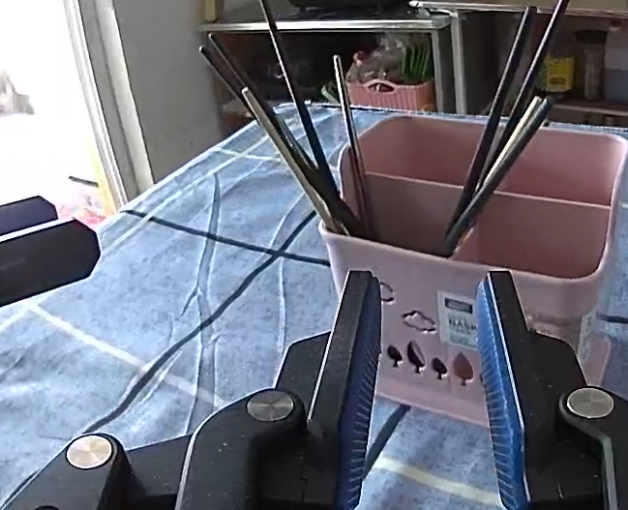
Looking at this photo, is the point at (560, 405) or the basket at (553, 208) farther from where the picture was taken?
=> The basket at (553, 208)
In this picture, how far from the camera is the point at (548, 413) in cm?
=> 8.2cm
Which one is closer to the lens, the point at (6, 280) or the point at (619, 170), in this image?
=> The point at (6, 280)
distance from the basket at (553, 208) to the point at (6, 280) in cm?
=> 24.0cm
